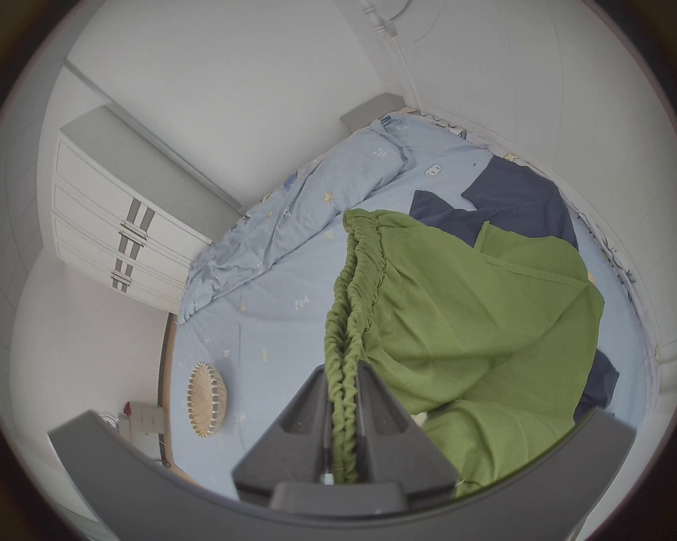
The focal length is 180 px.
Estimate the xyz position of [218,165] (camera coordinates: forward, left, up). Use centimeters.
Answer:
(119.3, 96.8, 86.0)

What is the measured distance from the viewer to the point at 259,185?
1.433 meters

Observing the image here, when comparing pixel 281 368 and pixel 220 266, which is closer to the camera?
pixel 281 368

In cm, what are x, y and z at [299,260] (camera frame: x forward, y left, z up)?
(59.3, 12.5, 3.5)

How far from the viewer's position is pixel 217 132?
39.17 inches

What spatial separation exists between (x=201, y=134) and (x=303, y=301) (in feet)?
4.933

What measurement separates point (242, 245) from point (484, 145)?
0.996 meters

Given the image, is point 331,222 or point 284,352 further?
point 331,222

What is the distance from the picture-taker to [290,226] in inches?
24.73

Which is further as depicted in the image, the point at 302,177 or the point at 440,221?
the point at 302,177

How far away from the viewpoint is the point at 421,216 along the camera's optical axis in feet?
1.366

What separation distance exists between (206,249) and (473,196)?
150.4 centimetres

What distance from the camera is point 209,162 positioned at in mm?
1152

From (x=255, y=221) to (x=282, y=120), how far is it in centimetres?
90.3

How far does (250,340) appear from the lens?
0.560m

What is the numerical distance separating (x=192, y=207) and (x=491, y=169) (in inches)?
66.43

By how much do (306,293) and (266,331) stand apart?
0.614 feet

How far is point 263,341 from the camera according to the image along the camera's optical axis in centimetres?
52.5

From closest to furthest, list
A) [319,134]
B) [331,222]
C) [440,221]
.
[440,221] → [331,222] → [319,134]

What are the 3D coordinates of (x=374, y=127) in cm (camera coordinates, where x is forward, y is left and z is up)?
(61.0, -14.8, 57.9)

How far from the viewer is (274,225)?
26.41 inches

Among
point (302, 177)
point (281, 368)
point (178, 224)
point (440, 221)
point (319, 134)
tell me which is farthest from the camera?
point (319, 134)

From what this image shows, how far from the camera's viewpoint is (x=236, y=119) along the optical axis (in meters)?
0.963
